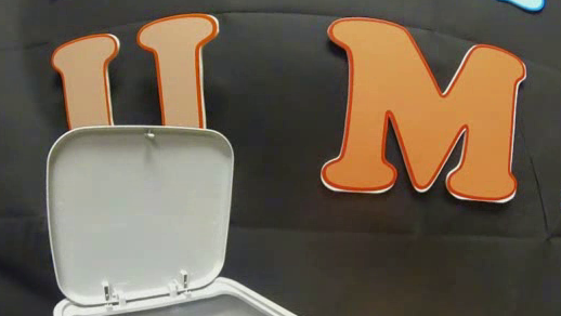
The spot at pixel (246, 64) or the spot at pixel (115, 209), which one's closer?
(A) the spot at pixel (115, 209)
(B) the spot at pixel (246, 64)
A
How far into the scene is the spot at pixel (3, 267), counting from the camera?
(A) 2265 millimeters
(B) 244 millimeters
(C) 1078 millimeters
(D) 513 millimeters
D
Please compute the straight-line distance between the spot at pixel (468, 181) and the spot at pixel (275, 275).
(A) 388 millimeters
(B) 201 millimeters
A
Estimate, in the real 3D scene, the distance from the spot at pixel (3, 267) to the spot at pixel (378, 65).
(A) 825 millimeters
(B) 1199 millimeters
A
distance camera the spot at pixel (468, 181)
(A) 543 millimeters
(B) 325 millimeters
A
